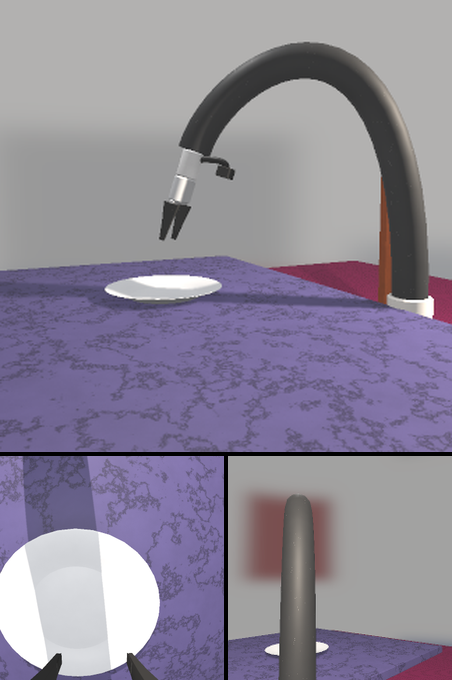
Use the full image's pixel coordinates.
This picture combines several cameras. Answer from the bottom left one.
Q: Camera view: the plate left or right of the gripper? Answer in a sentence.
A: I'd say left.
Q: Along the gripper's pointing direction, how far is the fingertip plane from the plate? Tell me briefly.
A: 4.8in.
